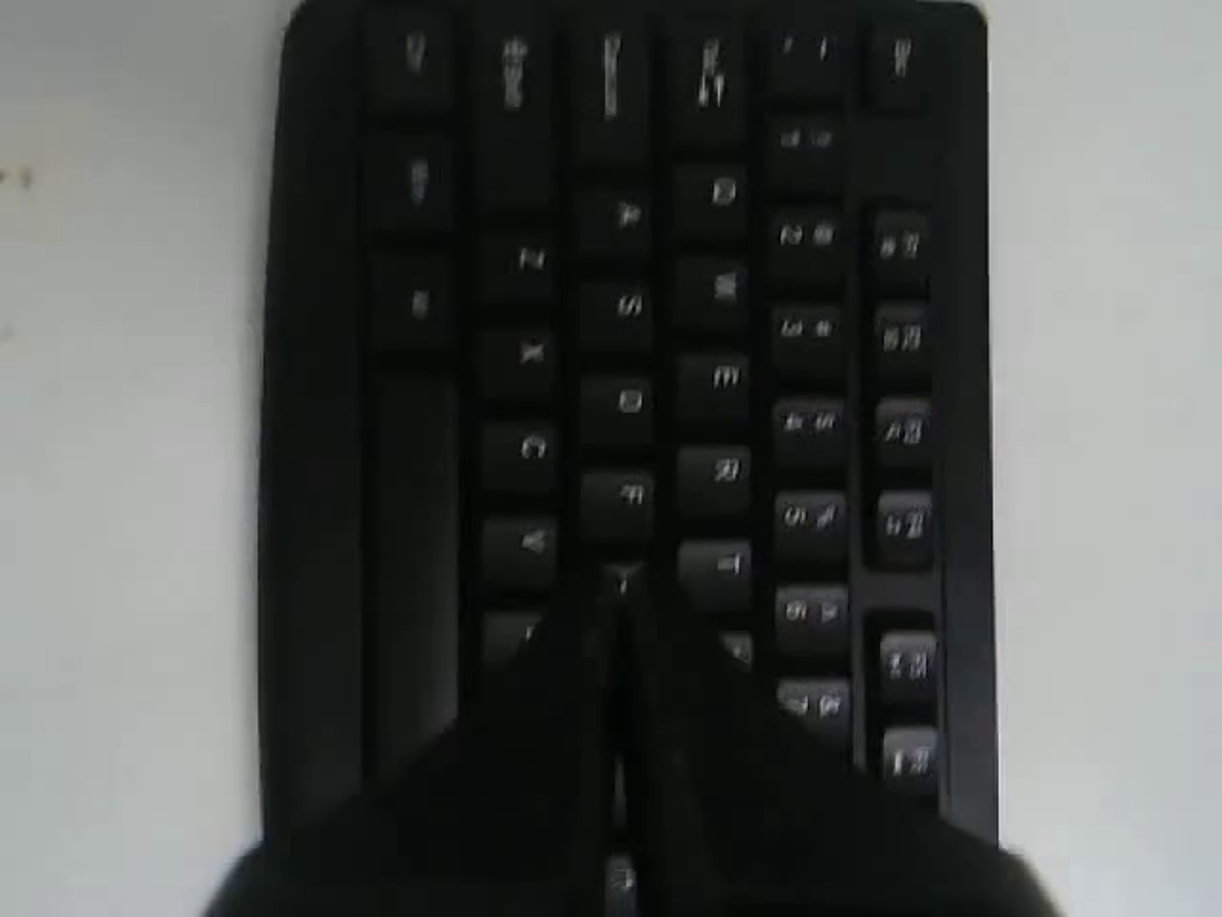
After a quarter turn clockwise of the image, which of the key at 409,167 or the space bar lies closer to the left edge? the space bar
Printing this photo line by line beginning at the top, would the key at 409,167 start printing earlier than the space bar? yes
To slide the space bar to the nearest side edge of the photo, which way should it move, right or left? left
